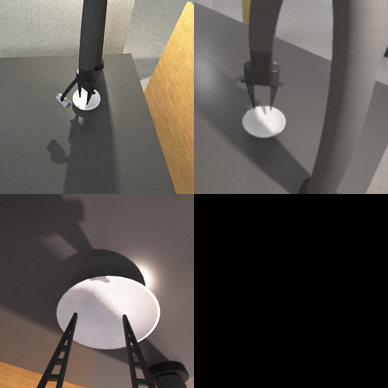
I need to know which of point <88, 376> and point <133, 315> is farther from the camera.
Point <88, 376>
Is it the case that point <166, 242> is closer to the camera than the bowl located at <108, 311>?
Yes
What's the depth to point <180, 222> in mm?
117 millimetres
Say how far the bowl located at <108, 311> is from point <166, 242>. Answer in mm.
116 millimetres
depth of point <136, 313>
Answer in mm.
173 millimetres
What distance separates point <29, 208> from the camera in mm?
116 millimetres
